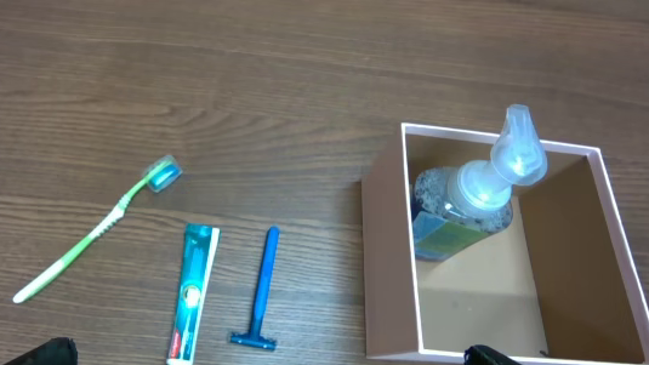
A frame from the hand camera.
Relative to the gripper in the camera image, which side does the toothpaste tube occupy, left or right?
left
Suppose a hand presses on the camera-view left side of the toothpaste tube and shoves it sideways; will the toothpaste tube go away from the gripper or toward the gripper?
toward the gripper
